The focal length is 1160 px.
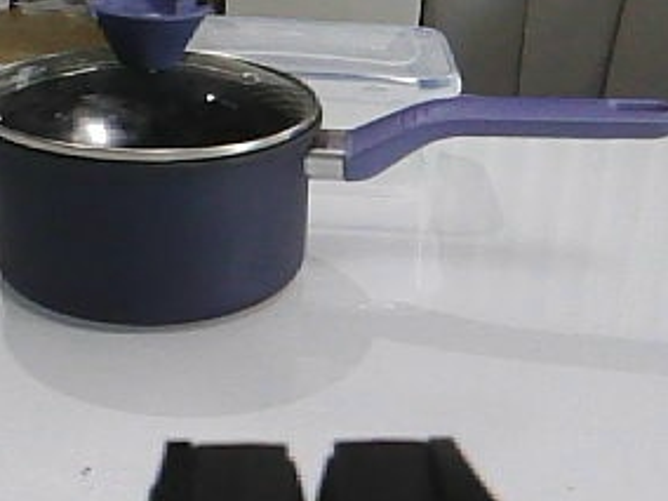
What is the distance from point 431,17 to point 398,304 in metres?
1.11

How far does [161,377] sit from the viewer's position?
0.51 meters

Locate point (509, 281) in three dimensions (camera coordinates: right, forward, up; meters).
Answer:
(0.093, 0.620, -0.016)

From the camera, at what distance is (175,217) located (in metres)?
0.52

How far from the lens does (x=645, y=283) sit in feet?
2.06

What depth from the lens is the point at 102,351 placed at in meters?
0.52

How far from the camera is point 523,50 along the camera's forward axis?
1677 mm

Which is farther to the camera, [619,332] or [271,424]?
[619,332]

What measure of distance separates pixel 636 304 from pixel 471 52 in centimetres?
109.4

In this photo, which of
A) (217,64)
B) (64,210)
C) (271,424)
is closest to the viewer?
(271,424)

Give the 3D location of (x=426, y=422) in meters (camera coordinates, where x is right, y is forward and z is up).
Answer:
(0.039, 0.489, -0.072)

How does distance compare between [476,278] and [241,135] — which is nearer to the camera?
[241,135]

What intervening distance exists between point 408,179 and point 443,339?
212mm

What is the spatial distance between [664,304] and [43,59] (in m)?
0.35

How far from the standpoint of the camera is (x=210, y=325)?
0.55m

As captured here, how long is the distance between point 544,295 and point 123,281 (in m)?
0.22

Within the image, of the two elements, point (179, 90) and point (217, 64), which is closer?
point (179, 90)

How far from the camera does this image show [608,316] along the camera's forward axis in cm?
59.1

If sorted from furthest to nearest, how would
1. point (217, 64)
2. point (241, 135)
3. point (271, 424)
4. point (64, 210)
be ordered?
point (217, 64)
point (241, 135)
point (64, 210)
point (271, 424)

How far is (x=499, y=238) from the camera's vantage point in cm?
67.1

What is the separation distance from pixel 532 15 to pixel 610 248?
1.05m

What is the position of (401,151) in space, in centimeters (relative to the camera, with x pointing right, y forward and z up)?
(3.4, 58.3, 5.0)

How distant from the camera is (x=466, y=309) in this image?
58.5cm
